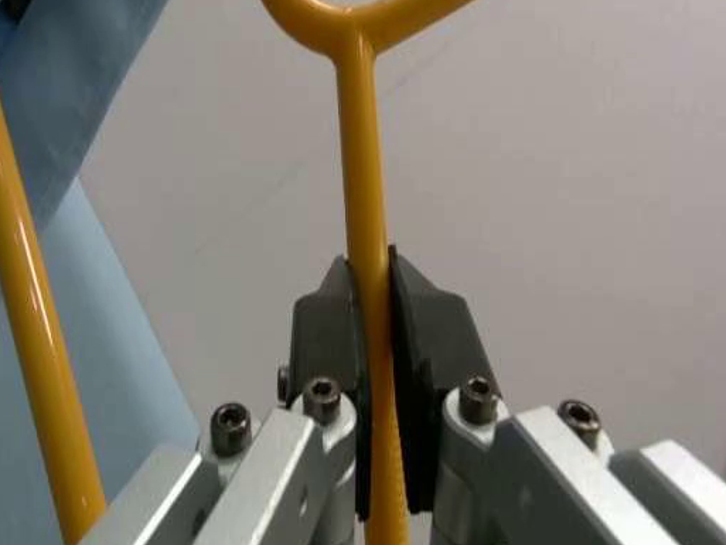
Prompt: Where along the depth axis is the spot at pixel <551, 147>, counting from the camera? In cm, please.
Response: 74.4 cm.

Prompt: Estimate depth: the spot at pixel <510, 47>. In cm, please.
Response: 76.0 cm.

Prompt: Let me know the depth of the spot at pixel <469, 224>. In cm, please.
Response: 70.6 cm.

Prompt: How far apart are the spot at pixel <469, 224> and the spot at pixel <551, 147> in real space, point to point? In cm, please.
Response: 16.7 cm.

